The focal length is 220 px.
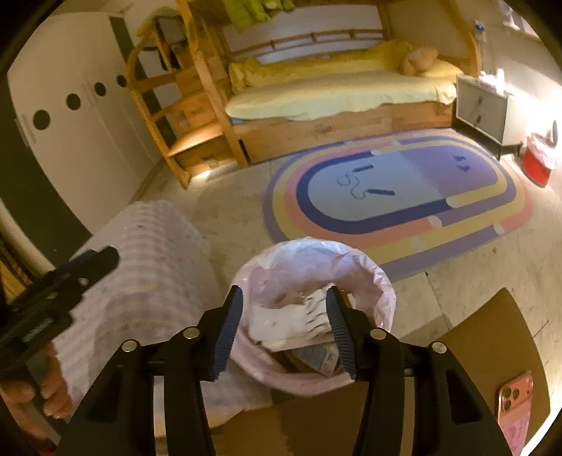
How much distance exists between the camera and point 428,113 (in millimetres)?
1021

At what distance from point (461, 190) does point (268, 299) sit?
3.072 ft

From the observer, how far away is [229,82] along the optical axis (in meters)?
1.454

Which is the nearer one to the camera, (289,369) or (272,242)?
(289,369)

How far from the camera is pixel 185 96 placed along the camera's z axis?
1318 mm

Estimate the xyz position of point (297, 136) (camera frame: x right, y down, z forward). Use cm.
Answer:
(7.8, -59.5, 116.3)

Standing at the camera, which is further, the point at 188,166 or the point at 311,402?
the point at 188,166

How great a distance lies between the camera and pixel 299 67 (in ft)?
5.248

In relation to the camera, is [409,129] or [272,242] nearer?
[272,242]

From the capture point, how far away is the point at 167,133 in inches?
84.43

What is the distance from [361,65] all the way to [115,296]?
240.2 centimetres

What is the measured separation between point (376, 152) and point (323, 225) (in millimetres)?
609

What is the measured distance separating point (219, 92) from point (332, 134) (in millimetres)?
701

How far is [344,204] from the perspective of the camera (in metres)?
0.845

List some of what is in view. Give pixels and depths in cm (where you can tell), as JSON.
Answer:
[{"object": "pink phone", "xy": [514, 396]}, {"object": "brown chair seat", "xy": [491, 344]}, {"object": "pink bag", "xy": [372, 276], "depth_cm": 32.2}]

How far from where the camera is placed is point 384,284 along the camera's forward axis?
0.989 feet

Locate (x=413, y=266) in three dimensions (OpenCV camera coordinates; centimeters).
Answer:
(40.7, 8.4, 58.8)

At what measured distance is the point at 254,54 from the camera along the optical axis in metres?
1.724
